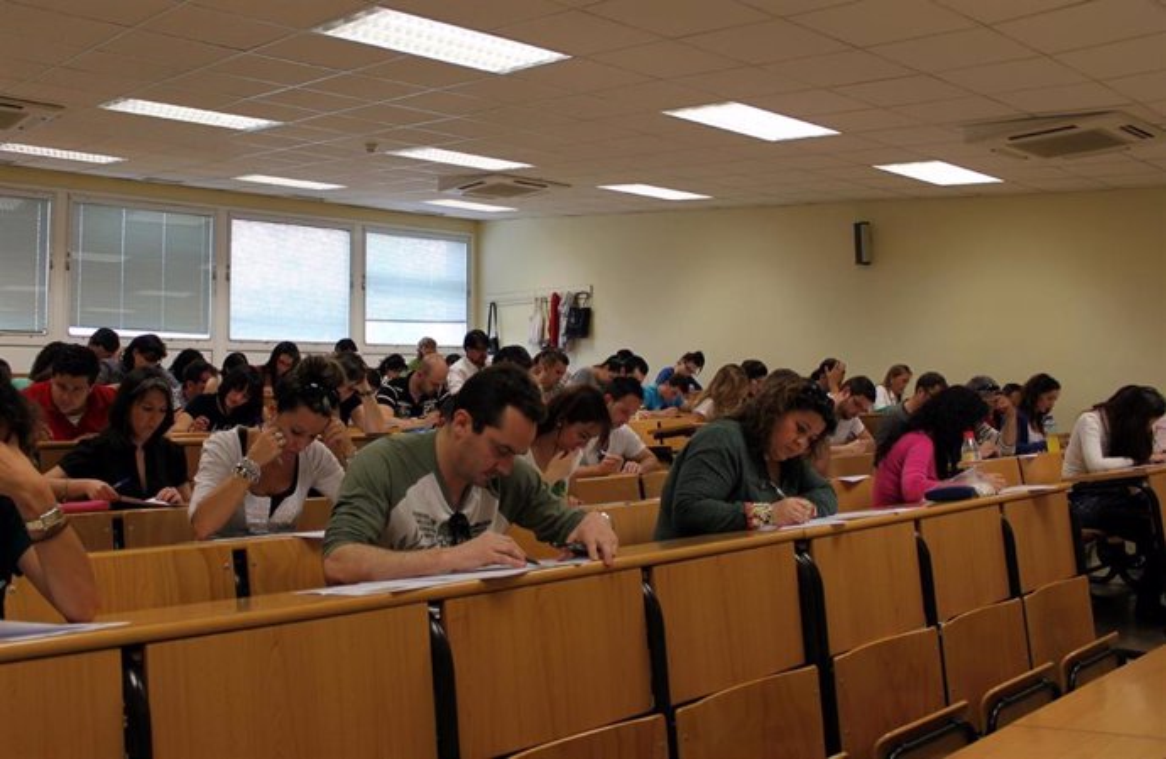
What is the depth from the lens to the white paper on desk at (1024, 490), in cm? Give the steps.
Opposite edges: (998, 492), (1057, 487)
Real span across the view ≈ 23.0 cm
Apparent span = √((1057 - 998)² + (492 - 487)²) = 59 px
Focal length ≈ 1120 px
Distance = focal length × real span / apparent span = 1120 × 23.0 / 59 = 436.6 cm
